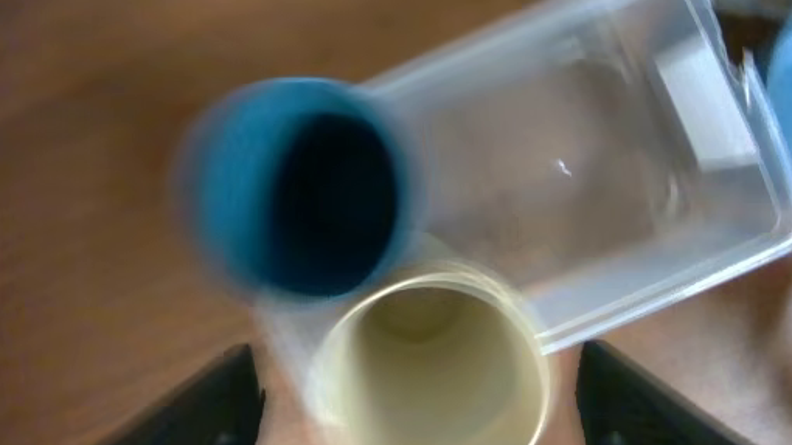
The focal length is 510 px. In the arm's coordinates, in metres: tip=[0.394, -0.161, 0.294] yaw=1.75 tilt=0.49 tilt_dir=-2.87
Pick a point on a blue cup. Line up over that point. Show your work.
Blue cup: at (295, 180)
Where the gripper would land: (432, 284)
Offset right in the picture ≈ -0.077 m
Offset up in the picture ≈ 0.044 m
Picture right, in the arm's axes = (cos(yaw), sin(yaw)) = (cos(1.75), sin(1.75)) = (-0.178, 0.984)
Picture up, in the arm's axes = (-sin(yaw), cos(yaw)) = (-0.984, -0.178)
Move = offset right × picture right + offset up × picture up = -0.077 × (-0.178, 0.984) + 0.044 × (-0.984, -0.178) = (-0.030, -0.084) m
Target = tip + move = (0.394, -0.161) + (-0.030, -0.084) = (0.364, -0.245) m
Length of the move = √((-0.030)² + (-0.084)²) = 0.089 m
Lined up already (within 0.02 m)? 0.089 ≥ 0.02, so no
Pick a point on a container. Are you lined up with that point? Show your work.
Container: at (586, 126)
Where the gripper would land: (432, 284)
Offset right in the picture ≈ 0.114 m
Offset up in the picture ≈ 0.094 m
Picture right, in the arm's axes = (cos(yaw), sin(yaw)) = (cos(1.75), sin(1.75)) = (-0.178, 0.984)
Picture up, in the arm's axes = (-sin(yaw), cos(yaw)) = (-0.984, -0.178)
Move = offset right × picture right + offset up × picture up = 0.114 × (-0.178, 0.984) + 0.094 × (-0.984, -0.178) = (-0.113, 0.095) m
Target = tip + move = (0.394, -0.161) + (-0.113, 0.095) = (0.281, -0.066) m
Length of the move = √((-0.113)² + 0.095²) = 0.148 m
Lined up (within 0.02 m)? 0.148 ≥ 0.02, so no
